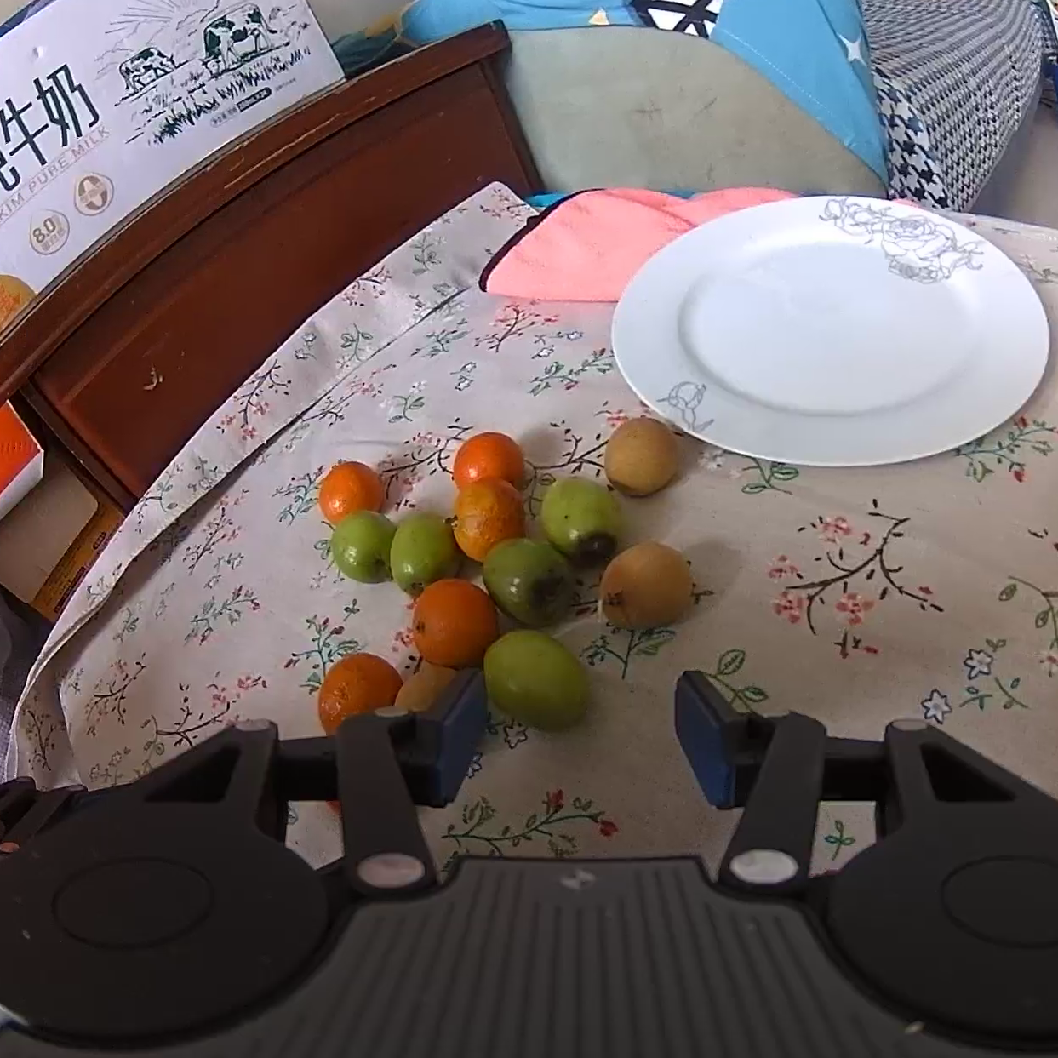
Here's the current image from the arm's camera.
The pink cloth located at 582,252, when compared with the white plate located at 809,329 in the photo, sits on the left.
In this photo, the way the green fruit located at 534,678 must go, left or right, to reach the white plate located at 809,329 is right.
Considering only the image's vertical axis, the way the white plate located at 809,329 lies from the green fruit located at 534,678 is up.
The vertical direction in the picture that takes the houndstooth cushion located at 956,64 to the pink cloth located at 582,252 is down.
